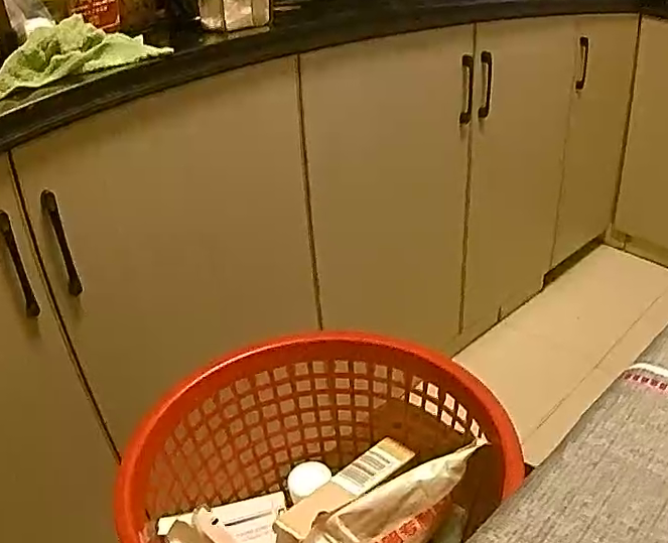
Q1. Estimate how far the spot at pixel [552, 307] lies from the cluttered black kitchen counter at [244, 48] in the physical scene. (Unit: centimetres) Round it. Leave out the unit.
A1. 111

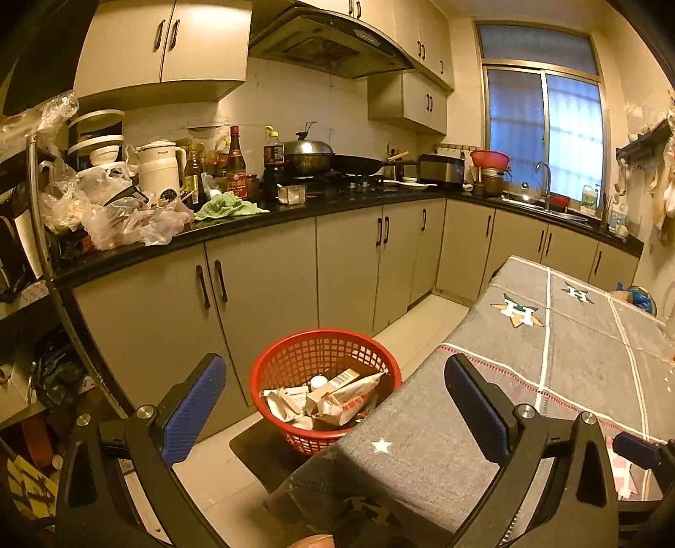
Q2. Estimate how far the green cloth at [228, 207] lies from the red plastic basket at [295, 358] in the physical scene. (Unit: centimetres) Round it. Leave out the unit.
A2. 50

